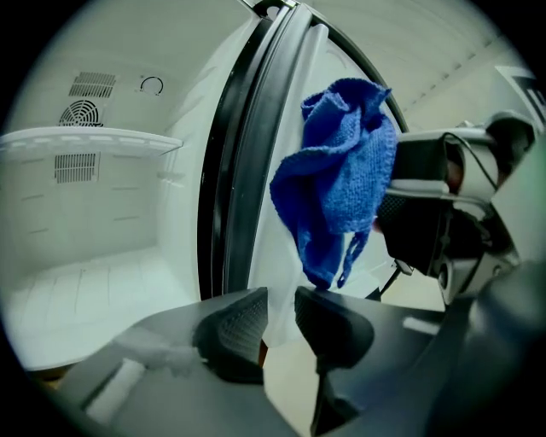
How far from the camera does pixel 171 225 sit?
0.15m

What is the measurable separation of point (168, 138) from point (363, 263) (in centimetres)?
40.2

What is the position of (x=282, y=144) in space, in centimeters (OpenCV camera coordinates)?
(0.4, -5.8, 8.8)

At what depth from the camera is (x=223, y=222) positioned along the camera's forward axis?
0.331 feet

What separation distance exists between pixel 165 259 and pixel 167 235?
7.2 centimetres

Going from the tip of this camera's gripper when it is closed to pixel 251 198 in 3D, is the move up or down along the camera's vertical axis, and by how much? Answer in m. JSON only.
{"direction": "up", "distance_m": 0.072}

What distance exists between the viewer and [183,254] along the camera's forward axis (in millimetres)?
134

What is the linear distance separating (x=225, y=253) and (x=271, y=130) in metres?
0.10

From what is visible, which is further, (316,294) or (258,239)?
(258,239)

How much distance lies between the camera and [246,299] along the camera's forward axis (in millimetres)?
80

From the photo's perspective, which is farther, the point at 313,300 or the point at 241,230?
the point at 241,230

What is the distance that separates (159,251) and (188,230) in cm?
19.9

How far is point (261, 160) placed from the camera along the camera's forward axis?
0.289 ft

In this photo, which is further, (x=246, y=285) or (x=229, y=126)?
(x=246, y=285)

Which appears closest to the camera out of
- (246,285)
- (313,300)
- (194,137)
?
(313,300)

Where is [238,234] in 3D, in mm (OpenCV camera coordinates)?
(-32, 10, 102)

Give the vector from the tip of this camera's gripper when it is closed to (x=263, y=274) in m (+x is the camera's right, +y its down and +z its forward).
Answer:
(-0.022, -0.004, 0.006)

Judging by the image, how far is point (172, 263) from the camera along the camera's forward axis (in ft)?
0.56

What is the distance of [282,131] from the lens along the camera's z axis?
0.283 ft

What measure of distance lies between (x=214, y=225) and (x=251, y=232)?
0.03 meters

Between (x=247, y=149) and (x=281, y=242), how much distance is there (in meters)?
0.07

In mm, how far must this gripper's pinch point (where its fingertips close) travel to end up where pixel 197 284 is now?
117

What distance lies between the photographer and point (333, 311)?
0.06m

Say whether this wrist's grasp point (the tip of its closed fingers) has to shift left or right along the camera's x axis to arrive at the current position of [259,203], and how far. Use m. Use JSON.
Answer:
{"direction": "left", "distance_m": 0.022}

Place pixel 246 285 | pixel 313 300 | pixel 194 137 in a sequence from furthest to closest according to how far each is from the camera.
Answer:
1. pixel 246 285
2. pixel 194 137
3. pixel 313 300

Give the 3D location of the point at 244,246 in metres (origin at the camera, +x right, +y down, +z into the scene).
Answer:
(-0.029, 0.021, 0.109)

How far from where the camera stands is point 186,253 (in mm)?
129
